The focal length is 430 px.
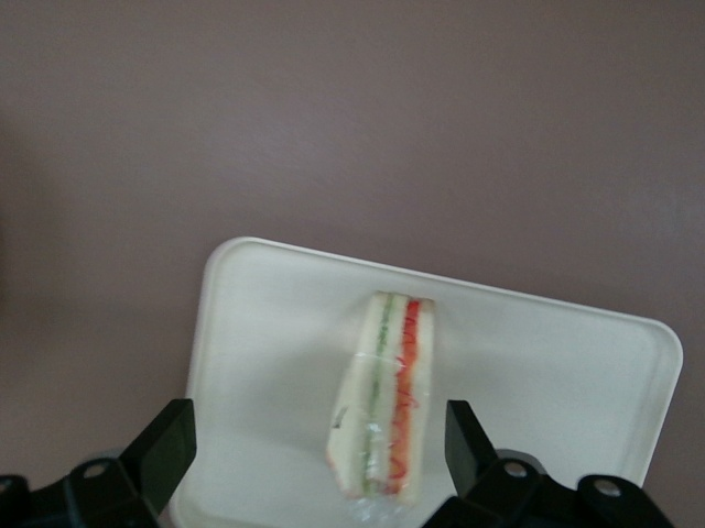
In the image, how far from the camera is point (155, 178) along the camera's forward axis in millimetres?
330

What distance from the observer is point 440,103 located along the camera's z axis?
317 mm

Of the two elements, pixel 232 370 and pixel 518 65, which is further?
pixel 232 370

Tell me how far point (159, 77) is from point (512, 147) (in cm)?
27.1

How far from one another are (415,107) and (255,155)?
0.416 feet

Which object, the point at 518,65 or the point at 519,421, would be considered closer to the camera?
the point at 518,65

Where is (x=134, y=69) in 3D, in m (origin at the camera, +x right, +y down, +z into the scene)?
(-0.166, -0.151, 0.319)

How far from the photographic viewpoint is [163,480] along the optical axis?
12.5 centimetres

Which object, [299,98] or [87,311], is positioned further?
[87,311]

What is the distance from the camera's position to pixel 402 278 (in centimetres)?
33.5

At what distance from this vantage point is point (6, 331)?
1.148 ft

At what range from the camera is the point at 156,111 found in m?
0.323

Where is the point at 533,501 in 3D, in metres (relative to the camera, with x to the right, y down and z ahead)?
(0.040, 0.052, 0.096)

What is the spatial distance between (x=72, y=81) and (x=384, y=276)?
0.280 metres

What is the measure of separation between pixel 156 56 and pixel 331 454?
1.034 ft

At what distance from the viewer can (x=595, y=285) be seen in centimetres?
33.4

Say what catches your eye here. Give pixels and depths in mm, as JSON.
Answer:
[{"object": "tray", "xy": [529, 352], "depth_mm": 341}, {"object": "wrapped sandwich", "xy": [386, 402], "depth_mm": 277}]

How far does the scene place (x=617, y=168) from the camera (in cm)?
32.1
